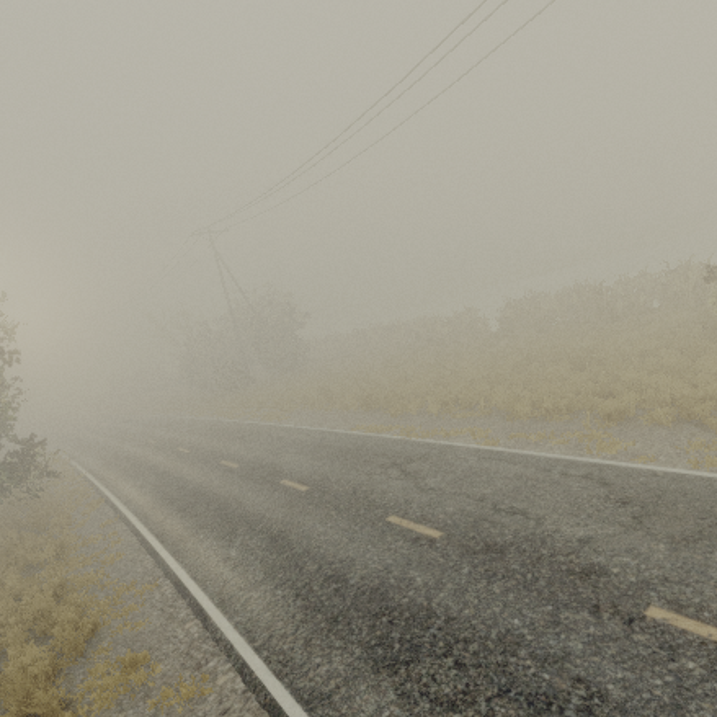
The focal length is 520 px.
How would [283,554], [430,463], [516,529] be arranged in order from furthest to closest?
[430,463], [283,554], [516,529]

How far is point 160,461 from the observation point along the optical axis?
71.0ft

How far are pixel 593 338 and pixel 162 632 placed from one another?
1769 cm

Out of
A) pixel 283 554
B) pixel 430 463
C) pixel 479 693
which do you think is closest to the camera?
pixel 479 693

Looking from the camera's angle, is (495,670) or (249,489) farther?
(249,489)

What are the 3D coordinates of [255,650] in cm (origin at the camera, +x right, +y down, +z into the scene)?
(-152, 431, 716)

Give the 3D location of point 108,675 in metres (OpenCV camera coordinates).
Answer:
(-4.09, 5.20, 7.79)

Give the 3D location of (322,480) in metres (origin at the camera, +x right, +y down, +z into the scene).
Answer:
(-0.96, 3.24, 13.24)

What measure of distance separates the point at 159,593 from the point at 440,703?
7.02m

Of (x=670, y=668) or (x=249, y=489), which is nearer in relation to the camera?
(x=670, y=668)

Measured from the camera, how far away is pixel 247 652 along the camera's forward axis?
283 inches

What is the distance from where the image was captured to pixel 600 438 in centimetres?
1144

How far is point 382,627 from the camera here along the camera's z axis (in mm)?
6804

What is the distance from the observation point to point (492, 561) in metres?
7.61

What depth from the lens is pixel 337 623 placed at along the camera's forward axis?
23.6ft

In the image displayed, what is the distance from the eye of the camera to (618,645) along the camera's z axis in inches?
214

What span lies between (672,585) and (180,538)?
34.1 feet

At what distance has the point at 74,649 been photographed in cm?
862

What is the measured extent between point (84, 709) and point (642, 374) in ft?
47.0

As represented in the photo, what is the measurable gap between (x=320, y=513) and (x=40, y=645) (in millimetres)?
5793

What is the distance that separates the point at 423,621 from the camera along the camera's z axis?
669cm

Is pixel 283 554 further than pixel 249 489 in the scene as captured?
No
